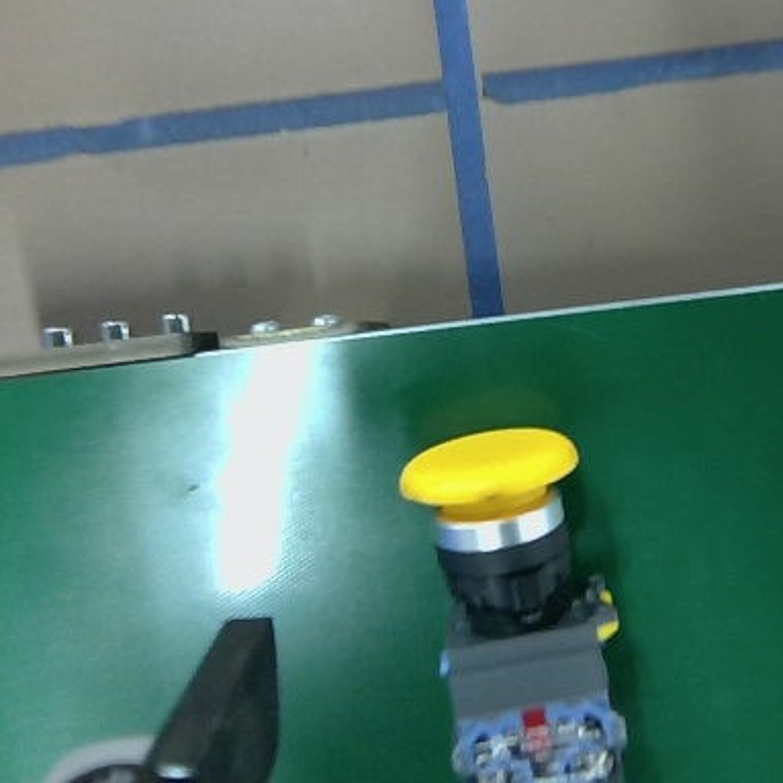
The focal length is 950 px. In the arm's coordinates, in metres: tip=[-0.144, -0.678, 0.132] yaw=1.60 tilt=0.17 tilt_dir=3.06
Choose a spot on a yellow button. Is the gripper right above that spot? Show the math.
Yellow button: pixel (487, 475)
Spot straight below the gripper: (553, 565)
Offset right in the image ≈ -0.015 m
Offset up in the image ≈ 0.020 m
Image right, in the arm's axes = (cos(yaw), sin(yaw)) = (cos(1.60), sin(1.60)) = (-0.029, 1.000)
Image up, in the arm's axes = (-sin(yaw), cos(yaw)) = (-1.000, -0.029)
Move = offset right × image right + offset up × image up = -0.015 × (-0.029, 1.000) + 0.020 × (-1.000, -0.029) = (-0.020, -0.016) m
Goal = tip + move = (-0.144, -0.678) + (-0.020, -0.016) = (-0.164, -0.694) m
Length of the move = √((-0.020)² + (-0.016)²) = 0.026 m
Lined up (within 0.02 m)? 0.026 ≥ 0.02, so no
